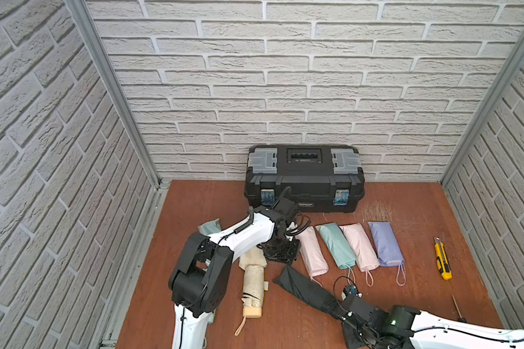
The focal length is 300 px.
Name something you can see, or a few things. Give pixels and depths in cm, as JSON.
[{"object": "yellow utility knife", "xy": [443, 262], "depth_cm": 98.4}, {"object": "lavender sleeved umbrella", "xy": [388, 248], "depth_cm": 99.9}]
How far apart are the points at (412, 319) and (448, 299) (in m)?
0.428
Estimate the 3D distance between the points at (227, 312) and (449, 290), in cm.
68.3
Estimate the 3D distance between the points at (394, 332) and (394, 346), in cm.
2.6
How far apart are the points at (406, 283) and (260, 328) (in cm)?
47.4
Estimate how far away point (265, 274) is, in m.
0.954
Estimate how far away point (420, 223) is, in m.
1.109
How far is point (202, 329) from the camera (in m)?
0.602
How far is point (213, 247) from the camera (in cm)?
57.2
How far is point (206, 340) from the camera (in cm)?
84.0
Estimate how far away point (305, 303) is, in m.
0.898
